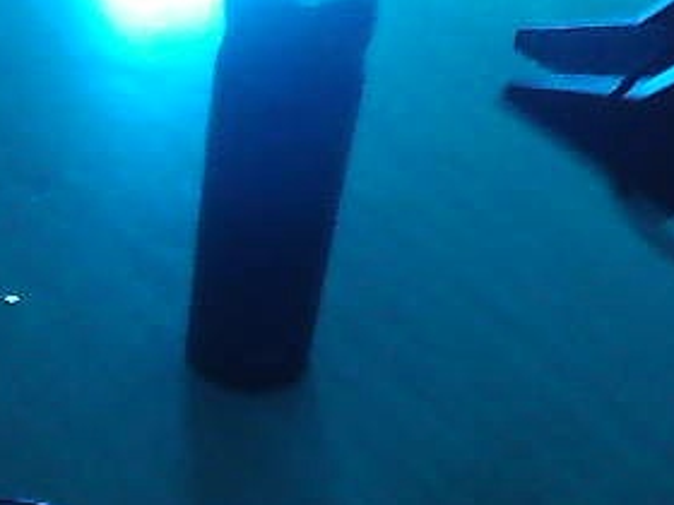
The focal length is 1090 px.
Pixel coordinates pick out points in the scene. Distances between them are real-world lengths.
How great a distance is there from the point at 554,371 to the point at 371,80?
0.322 meters

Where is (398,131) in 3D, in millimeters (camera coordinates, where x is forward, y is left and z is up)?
(784, -44, 86)

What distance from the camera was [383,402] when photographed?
55.9cm

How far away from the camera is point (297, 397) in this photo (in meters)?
0.551

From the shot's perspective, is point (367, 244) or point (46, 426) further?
point (367, 244)

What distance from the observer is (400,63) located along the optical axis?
2.835ft

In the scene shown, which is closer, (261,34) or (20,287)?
(261,34)

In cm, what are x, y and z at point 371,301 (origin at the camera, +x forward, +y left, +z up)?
(62.5, -2.0, -2.8)

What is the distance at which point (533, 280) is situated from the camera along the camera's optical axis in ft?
2.182

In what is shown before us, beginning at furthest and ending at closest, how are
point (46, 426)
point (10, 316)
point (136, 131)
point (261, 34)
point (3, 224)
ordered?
point (136, 131) > point (3, 224) > point (10, 316) > point (46, 426) > point (261, 34)

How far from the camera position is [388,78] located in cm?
84.3

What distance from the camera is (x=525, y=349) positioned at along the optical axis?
2.004 ft

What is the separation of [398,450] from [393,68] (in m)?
0.405

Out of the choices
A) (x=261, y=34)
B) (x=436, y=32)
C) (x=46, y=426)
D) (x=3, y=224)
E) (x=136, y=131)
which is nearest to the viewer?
(x=261, y=34)

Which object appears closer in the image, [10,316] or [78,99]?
[10,316]

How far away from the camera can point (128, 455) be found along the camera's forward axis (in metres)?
0.503

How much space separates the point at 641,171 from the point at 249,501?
0.741ft

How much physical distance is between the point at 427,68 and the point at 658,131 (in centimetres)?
42.7

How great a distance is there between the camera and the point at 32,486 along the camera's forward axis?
0.480 meters

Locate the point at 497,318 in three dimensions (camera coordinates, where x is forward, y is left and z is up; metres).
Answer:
(0.631, -0.093, -0.038)

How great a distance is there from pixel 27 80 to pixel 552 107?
0.416 meters

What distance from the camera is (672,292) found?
0.680 metres

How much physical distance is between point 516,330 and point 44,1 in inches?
18.07
